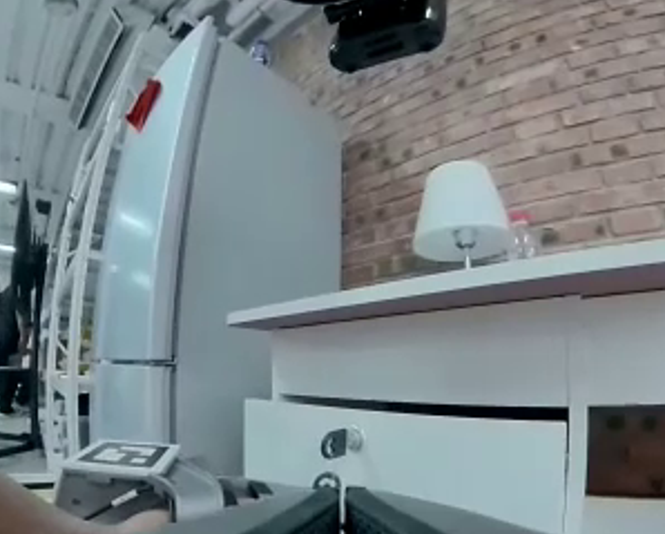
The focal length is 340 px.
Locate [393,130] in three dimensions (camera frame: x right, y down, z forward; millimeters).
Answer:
(194, -445, 1066)

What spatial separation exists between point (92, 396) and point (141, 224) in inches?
20.22

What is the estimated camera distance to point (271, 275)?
0.779 metres

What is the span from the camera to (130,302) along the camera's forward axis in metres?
0.628

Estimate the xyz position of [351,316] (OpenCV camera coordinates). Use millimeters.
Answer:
(18, 45, 307)

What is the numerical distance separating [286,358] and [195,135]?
55.3 centimetres

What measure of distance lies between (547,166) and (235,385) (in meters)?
0.869

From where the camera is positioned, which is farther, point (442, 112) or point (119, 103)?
point (119, 103)

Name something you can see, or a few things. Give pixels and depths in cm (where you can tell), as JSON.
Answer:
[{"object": "part-open drawer", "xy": [418, 456]}, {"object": "lamp", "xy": [456, 213], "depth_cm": 61.6}]

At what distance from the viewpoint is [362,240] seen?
1053mm

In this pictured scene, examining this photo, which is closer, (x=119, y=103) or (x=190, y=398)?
(x=190, y=398)

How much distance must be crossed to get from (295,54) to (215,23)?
0.645 m

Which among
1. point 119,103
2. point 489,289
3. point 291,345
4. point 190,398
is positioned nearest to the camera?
point 489,289

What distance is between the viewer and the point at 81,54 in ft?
6.833

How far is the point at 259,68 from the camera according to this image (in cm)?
87.8

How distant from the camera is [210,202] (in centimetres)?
69.0

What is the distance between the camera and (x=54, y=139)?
267.6cm

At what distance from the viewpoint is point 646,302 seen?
17.4 cm
